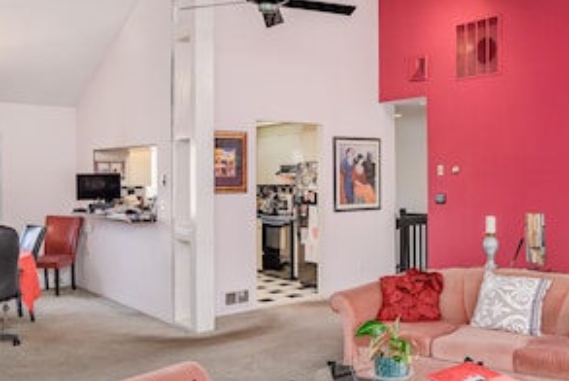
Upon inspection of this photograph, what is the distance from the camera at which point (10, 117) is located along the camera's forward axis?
321 inches

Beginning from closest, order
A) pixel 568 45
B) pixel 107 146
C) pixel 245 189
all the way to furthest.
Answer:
pixel 568 45, pixel 245 189, pixel 107 146

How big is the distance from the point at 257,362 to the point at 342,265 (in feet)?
8.47

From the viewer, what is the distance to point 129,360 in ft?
16.6

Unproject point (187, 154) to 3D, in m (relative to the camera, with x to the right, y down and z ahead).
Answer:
(-0.89, -0.35, 6.10)

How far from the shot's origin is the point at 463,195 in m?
6.20

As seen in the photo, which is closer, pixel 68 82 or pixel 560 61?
pixel 560 61

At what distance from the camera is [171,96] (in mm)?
6313

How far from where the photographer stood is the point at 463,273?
434cm

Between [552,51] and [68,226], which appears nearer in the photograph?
[552,51]

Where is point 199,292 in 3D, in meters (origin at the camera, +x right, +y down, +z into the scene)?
(-0.74, 0.93, 5.81)

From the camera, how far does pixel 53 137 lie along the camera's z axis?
847 centimetres

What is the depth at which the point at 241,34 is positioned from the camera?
6.36m

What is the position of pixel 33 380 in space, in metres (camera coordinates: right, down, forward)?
(-1.73, 1.34, 4.72)

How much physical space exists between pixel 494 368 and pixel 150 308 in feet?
13.5

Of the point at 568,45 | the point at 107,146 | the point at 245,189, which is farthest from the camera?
the point at 107,146

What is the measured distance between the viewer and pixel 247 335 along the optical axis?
18.4 ft

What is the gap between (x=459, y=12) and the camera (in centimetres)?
622

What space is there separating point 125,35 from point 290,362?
4.37 m

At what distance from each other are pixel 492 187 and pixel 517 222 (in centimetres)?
45

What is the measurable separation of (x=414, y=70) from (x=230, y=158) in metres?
2.29

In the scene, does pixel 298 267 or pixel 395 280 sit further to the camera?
pixel 298 267

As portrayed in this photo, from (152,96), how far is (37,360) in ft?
9.18
